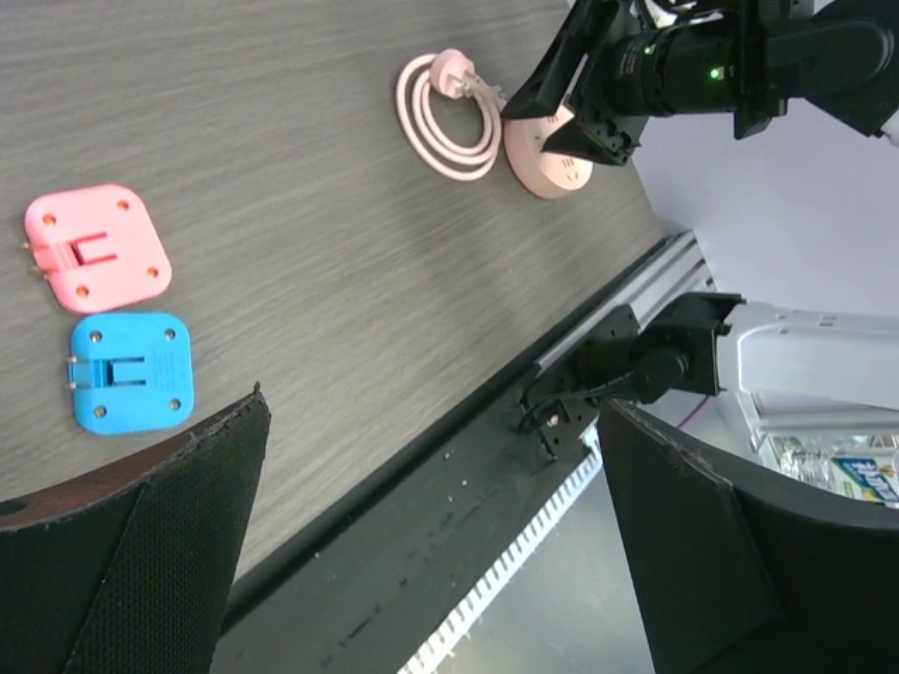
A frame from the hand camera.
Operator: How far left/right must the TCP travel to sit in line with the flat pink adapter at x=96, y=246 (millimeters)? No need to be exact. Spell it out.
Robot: One hundred eighty-six millimetres to the left
